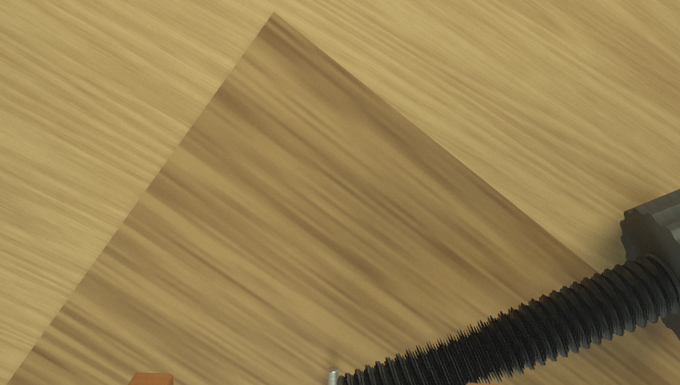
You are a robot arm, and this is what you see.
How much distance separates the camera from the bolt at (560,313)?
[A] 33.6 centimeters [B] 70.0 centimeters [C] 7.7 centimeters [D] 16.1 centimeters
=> [D]
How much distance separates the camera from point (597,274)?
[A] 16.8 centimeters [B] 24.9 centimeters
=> [A]
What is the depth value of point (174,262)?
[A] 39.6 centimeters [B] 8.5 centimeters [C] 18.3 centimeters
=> [C]
